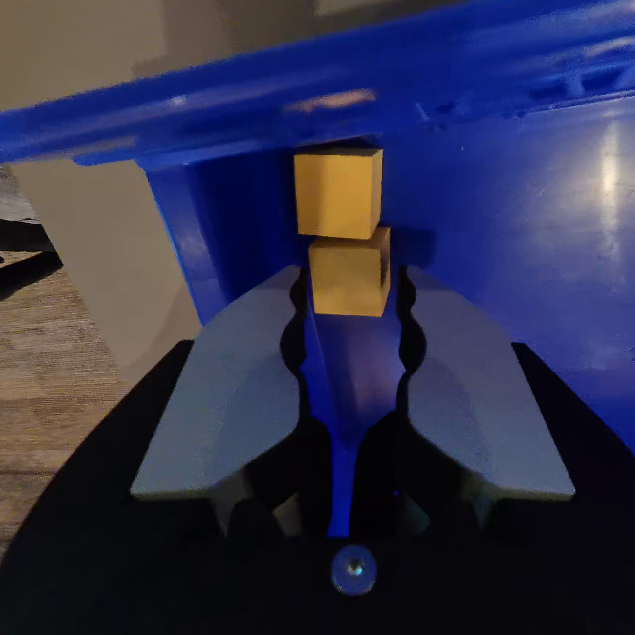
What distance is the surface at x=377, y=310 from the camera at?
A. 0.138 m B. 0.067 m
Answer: A. 0.138 m
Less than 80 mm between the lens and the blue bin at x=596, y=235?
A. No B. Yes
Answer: A. No
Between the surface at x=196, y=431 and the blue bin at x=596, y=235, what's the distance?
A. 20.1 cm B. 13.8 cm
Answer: B. 13.8 cm
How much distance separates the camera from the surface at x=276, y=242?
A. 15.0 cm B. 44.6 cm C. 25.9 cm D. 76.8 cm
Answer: A. 15.0 cm
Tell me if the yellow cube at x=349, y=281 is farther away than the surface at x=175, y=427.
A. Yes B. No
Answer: A. Yes
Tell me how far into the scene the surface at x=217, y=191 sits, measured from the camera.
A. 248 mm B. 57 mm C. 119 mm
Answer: C. 119 mm
